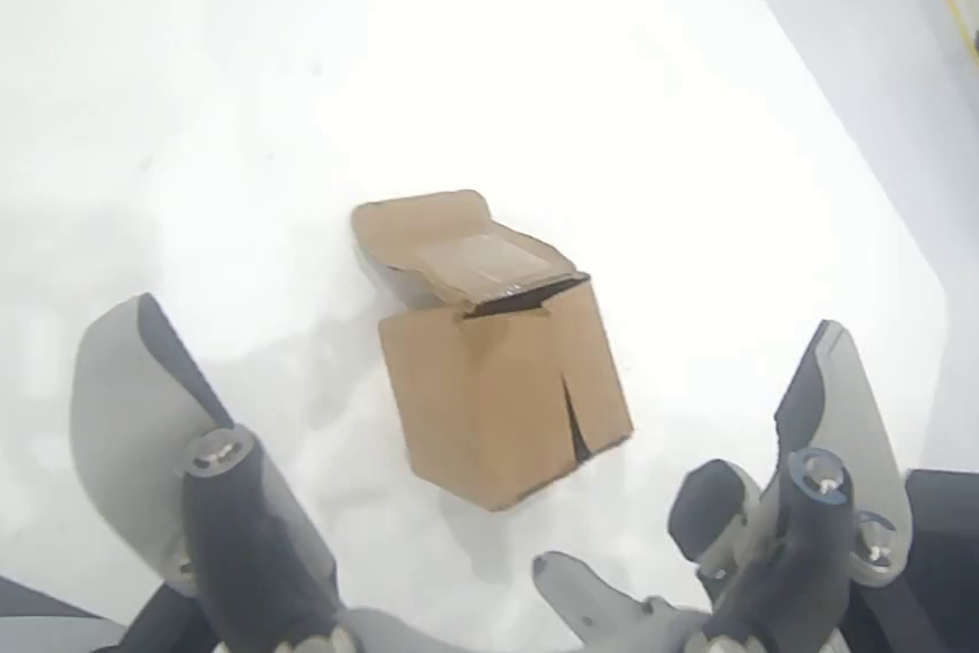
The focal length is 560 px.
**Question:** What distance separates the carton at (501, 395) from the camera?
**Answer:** 0.221 m

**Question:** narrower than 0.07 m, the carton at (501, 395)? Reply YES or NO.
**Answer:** NO

